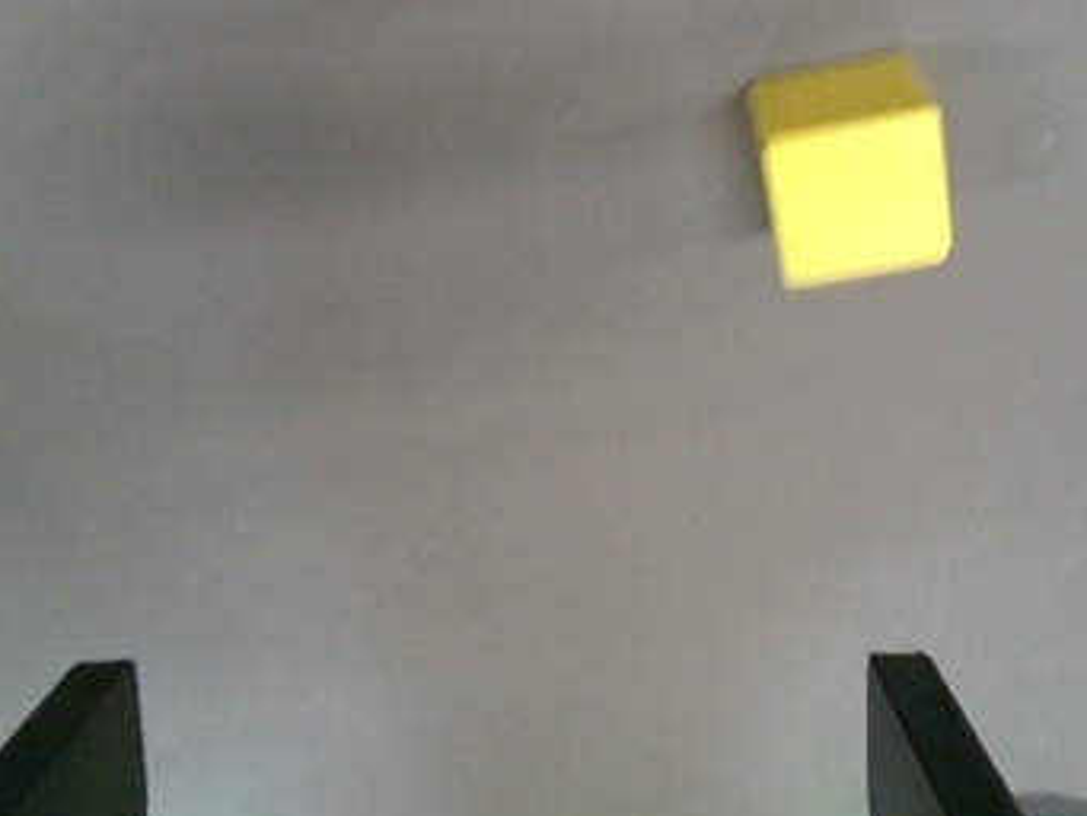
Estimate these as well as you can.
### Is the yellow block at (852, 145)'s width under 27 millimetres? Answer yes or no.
no

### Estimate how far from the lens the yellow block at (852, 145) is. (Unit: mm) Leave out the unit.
355

